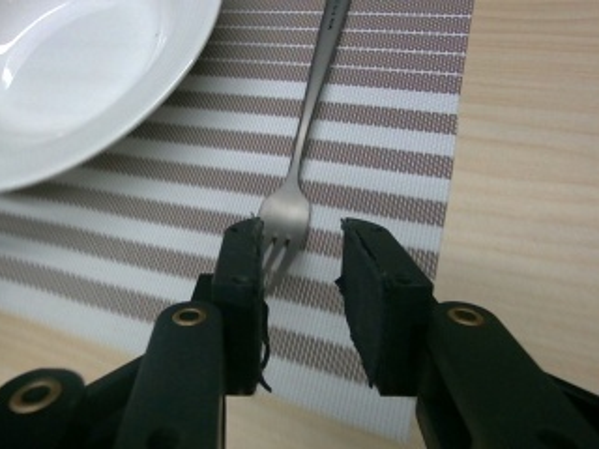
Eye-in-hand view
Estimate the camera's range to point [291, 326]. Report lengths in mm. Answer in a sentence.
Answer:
Looking through the camera, point [291, 326] is about 166 mm away.
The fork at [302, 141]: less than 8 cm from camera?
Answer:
No.
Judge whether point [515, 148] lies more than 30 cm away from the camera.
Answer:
No.
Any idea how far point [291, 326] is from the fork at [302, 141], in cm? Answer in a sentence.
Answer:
From point [291, 326] to the fork at [302, 141] it is 9 cm.
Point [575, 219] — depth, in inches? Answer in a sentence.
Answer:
Point [575, 219] appears at a camera distance of 7 in.
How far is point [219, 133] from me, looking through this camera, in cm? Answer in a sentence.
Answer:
The distance between the lens and point [219, 133] is 21 cm.
